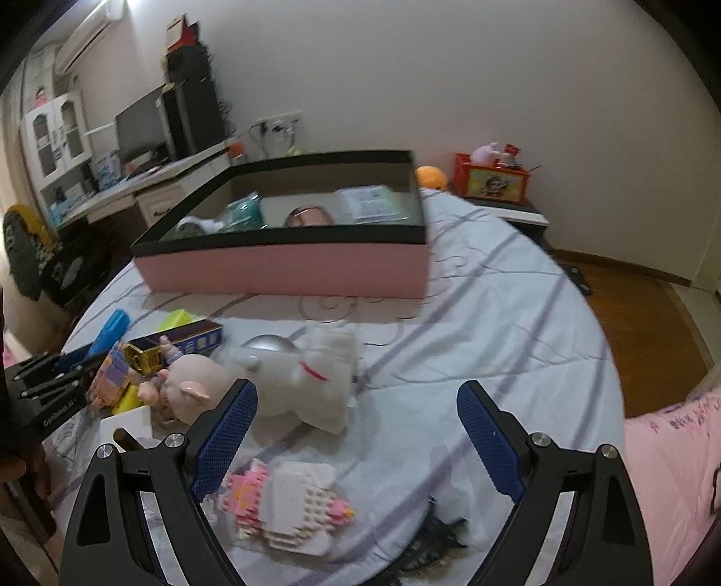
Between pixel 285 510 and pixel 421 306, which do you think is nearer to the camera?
pixel 285 510

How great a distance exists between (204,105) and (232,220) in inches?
47.72

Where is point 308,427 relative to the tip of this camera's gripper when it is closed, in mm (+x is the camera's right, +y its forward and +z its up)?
(-25, 6, -25)

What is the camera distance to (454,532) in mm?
81

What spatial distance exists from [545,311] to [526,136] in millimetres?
1341

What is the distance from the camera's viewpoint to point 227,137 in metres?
1.112

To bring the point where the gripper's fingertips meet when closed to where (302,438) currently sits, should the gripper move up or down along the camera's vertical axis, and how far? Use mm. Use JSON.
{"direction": "down", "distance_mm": 30}

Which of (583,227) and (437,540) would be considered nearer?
(437,540)

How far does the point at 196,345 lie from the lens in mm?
162

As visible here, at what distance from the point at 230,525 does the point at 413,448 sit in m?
0.099

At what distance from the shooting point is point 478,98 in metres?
0.897

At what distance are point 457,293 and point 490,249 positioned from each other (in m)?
0.077

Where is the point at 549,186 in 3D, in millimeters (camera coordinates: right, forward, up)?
(1040, 1103, 652)

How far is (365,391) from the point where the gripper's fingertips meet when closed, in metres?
0.021

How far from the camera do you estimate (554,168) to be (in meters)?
1.028

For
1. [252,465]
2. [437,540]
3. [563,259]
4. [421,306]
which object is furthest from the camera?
[563,259]

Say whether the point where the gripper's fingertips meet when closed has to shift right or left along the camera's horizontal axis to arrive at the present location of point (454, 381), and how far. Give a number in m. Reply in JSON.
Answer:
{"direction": "right", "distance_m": 0.054}

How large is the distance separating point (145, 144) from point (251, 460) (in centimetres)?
174.0

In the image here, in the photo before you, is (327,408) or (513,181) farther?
(513,181)

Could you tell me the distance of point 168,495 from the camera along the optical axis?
0.044m

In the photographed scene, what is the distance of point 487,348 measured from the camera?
0.518 feet

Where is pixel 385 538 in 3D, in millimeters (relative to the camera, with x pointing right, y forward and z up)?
(14, 90, -100)

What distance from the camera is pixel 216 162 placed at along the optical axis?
1041 mm

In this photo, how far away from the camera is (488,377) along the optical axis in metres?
0.143

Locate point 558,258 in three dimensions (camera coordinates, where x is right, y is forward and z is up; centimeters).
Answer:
(124.8, 134.8, 30.5)

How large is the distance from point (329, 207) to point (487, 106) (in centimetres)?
118.6

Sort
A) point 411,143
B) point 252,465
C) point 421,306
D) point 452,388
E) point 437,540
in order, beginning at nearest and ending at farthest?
point 437,540, point 252,465, point 452,388, point 421,306, point 411,143
